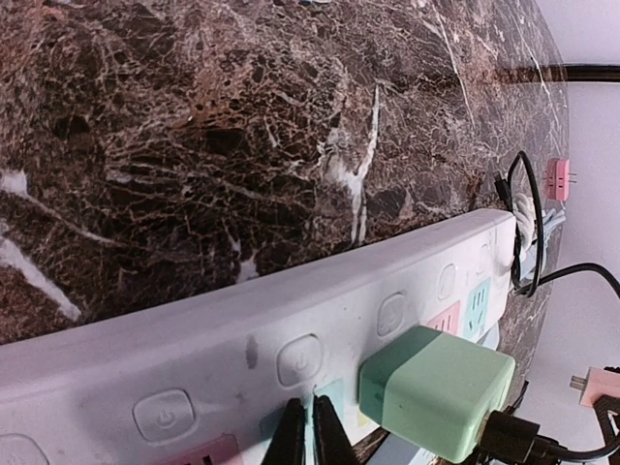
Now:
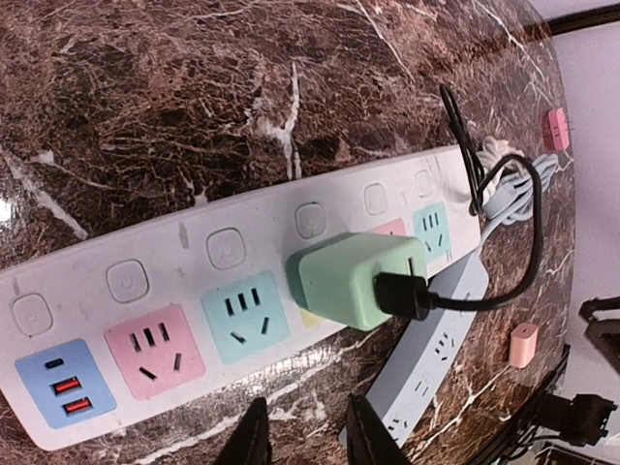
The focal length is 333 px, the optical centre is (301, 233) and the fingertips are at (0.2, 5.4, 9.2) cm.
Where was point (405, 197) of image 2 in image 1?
[467, 276]
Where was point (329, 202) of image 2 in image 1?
[412, 292]
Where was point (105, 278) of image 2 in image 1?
[131, 415]
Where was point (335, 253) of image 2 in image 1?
[435, 376]
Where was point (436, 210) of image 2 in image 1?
[484, 287]
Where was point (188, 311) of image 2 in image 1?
[242, 439]
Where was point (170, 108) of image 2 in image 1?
[222, 126]
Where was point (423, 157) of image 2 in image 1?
[488, 230]
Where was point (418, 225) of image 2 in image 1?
[469, 305]
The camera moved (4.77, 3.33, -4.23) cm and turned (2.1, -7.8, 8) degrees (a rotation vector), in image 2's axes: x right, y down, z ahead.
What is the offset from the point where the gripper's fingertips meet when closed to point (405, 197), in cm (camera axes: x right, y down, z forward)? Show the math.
Match in image 1: (467, 276)
Lens distortion: too large to triangulate
Estimated depth: about 18.2 cm
Right of the camera: about 5.9 cm
Down from the camera: about -2.1 cm
Offset = (right, down, depth) - fingertips = (5.9, -2.1, 18.2) - (0.2, 5.4, 9.2) = (5.7, -7.5, 9.0) cm
Would the fingertips close on that exact spot? no
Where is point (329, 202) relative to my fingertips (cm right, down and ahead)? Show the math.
Match in image 1: (412, 292)
Lens distortion: small
Without the rotation = (412, 292) rotated by (-2.1, 7.8, -8) degrees = (475, 288)
Disparity in x = 475 - 329 = 146 px
Pixels from centre = 475 - 301 = 174 px
Depth = (focal length * move right - pixels from centre * move ahead) / disparity = (333 * 4.77 - 174 * (-4.23)) / 146 = (1588.41 - (-736.02)) / 146 = 2324.43 / 146 = 15.9 cm
Right of the camera = (x - centre x) * depth / focal length = (329 - 301) * 15.9 / 333 = 1.3 cm
Down from the camera = (y - centre y) * depth / focal length = (202 - 233) * 15.9 / 333 = -1.5 cm
Offset = (right, down, depth) - fingertips = (1.3, -1.5, 15.9) - (0.2, 5.4, 9.2) = (1.1, -6.9, 6.7) cm
Would the fingertips close on that exact spot? no
